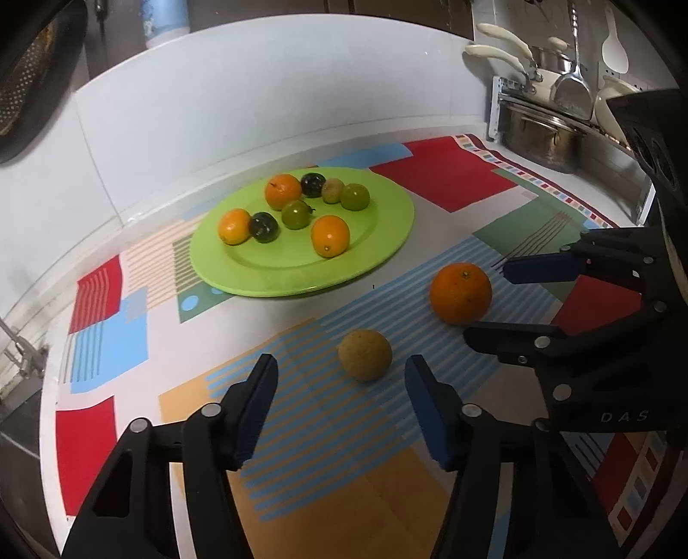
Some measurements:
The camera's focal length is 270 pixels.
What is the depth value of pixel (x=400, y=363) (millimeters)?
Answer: 148 mm
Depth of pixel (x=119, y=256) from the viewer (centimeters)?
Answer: 24.6 cm
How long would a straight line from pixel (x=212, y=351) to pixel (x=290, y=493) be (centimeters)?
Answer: 10.8 cm
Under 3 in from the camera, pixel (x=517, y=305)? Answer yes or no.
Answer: no
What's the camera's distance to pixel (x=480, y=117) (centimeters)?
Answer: 44.5 cm
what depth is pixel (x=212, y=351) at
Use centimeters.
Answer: 16.5 cm
